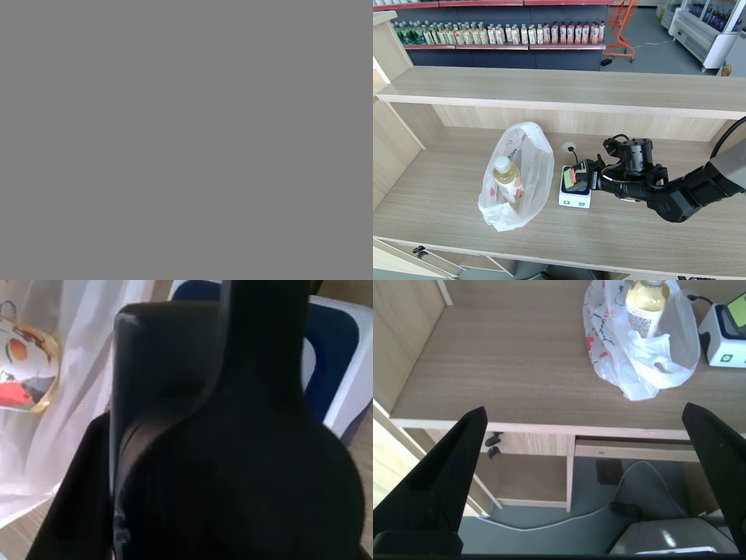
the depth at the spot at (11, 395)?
Approx. 274 mm.
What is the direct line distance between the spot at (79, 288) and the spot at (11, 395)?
Approx. 96 mm.
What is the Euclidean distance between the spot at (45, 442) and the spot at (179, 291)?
Approx. 143 mm.
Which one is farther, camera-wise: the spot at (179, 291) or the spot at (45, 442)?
The spot at (45, 442).
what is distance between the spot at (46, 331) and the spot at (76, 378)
Approx. 59 mm.
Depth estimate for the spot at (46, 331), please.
Approx. 293 mm.
